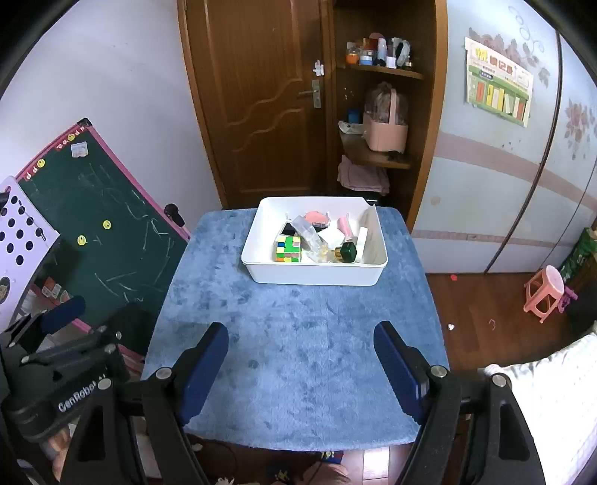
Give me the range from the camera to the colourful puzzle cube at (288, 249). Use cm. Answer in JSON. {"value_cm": 51.1}
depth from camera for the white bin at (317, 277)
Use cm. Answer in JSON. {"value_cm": 47.7}
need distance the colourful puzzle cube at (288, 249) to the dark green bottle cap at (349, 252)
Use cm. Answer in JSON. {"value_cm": 13.4}
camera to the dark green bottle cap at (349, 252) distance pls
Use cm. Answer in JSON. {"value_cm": 48.2}
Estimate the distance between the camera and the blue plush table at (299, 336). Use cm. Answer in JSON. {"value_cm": 43.1}
